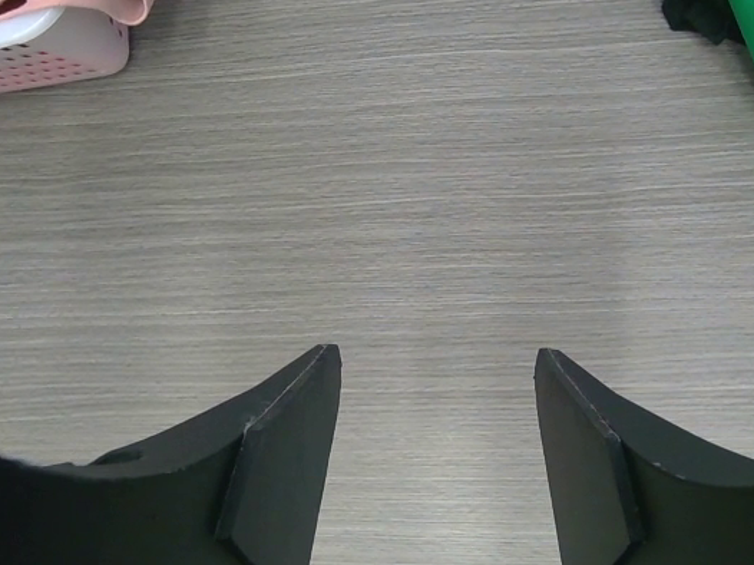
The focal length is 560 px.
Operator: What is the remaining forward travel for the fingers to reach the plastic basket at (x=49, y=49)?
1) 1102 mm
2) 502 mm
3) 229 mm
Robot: 3
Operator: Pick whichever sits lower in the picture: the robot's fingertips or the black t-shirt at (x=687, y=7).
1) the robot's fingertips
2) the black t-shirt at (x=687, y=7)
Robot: 1
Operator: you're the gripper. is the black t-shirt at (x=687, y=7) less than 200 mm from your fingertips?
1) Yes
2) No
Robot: 2
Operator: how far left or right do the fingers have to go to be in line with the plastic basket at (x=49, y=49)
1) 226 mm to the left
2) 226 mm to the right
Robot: 1
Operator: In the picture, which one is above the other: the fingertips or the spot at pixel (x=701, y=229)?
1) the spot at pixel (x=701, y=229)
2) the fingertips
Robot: 1
